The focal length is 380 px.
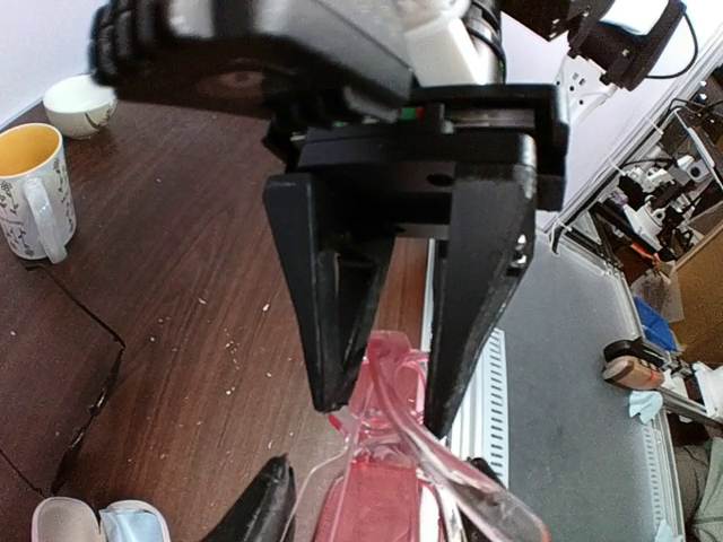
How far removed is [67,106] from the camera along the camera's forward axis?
37.3 cm

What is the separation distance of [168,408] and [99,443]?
0.236ft

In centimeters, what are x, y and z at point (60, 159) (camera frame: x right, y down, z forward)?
(-29.2, -11.5, 26.3)

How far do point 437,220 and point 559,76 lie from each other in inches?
14.45

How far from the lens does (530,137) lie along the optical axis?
0.09m

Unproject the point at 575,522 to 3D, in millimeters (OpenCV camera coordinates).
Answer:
(256, 300, 364)

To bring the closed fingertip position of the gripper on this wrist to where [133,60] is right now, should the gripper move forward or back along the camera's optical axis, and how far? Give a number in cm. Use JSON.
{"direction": "back", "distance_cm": 5.3}

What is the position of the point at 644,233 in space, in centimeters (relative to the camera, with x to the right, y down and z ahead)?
(93.9, -16.9, 106.9)

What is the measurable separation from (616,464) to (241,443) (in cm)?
52.0

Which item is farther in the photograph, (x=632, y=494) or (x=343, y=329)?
(x=632, y=494)

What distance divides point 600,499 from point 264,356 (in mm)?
475

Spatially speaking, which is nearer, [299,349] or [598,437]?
[299,349]

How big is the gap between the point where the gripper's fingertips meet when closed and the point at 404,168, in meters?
0.09

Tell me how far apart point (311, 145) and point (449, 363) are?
0.08 meters

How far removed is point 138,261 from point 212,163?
0.20 meters

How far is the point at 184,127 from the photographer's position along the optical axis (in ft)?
1.69

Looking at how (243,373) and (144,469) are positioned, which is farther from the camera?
(243,373)

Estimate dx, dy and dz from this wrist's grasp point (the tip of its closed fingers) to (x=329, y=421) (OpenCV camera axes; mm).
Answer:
(-41, 80, 253)

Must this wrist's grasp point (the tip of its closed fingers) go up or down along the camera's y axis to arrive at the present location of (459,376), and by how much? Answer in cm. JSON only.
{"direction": "up", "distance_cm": 2.7}

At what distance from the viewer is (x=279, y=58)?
0.163 ft

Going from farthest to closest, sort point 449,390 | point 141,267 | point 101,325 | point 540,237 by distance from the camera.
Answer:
point 540,237, point 141,267, point 101,325, point 449,390

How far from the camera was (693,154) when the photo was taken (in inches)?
20.85

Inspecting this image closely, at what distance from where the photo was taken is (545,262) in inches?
26.84

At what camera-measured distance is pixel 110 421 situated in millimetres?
258

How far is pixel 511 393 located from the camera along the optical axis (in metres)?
0.45

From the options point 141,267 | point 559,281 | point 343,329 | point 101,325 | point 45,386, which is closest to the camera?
point 343,329

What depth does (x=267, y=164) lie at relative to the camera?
21.05 inches
